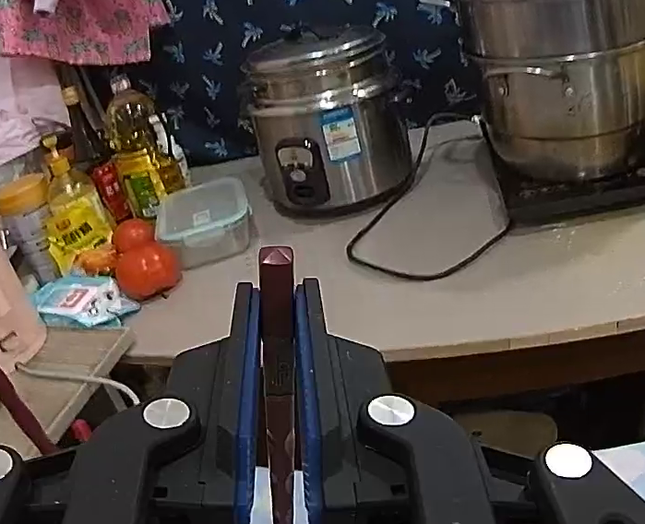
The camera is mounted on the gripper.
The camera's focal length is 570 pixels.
Need to know the nearer one: point (543, 115) or point (497, 149). -> point (543, 115)
Let me know whether point (84, 336) is farther from the camera than 60 inches. Answer yes or no. -> No
Are the camera and point (121, 130) separated by more than 20 inches? Answer yes or no. -> Yes
